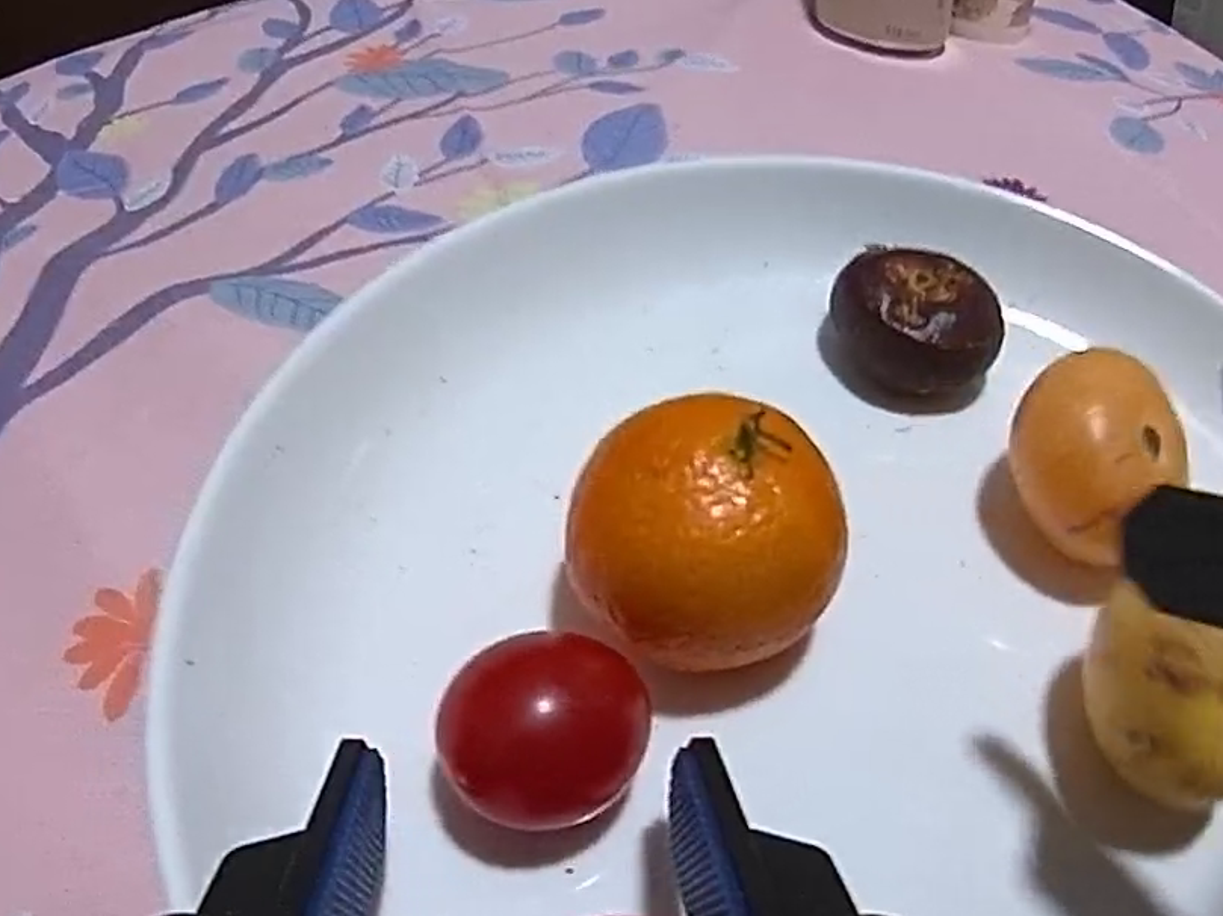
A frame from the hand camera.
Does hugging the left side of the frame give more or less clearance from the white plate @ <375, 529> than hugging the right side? less
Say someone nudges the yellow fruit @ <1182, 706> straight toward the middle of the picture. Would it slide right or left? left
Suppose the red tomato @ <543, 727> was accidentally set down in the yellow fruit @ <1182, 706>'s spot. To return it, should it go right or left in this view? left
